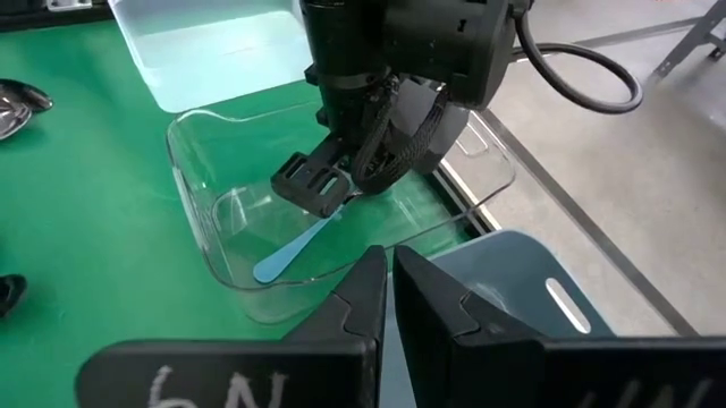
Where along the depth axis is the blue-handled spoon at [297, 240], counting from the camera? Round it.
36 centimeters

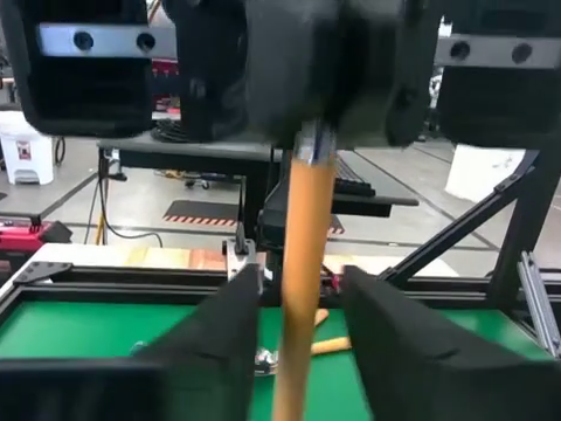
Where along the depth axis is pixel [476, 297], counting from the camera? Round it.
62 centimeters

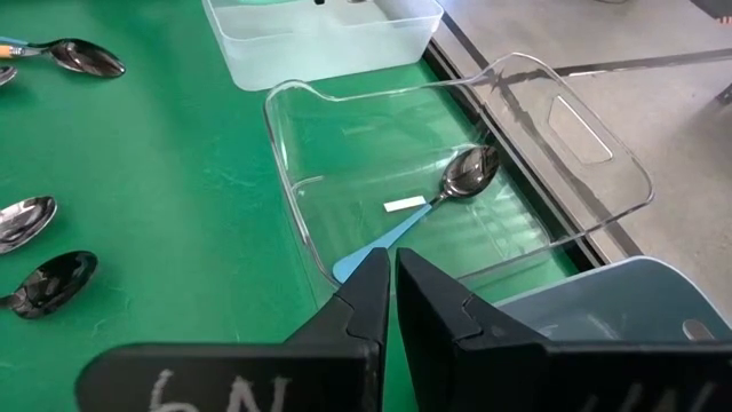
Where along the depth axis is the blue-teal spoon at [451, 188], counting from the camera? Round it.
35 centimeters

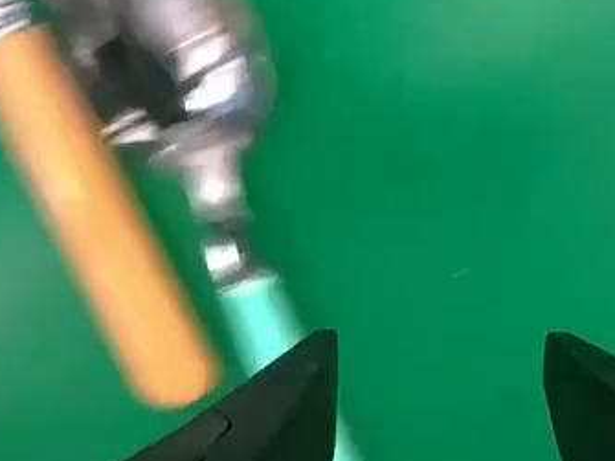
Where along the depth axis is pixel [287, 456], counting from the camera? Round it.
7 centimeters

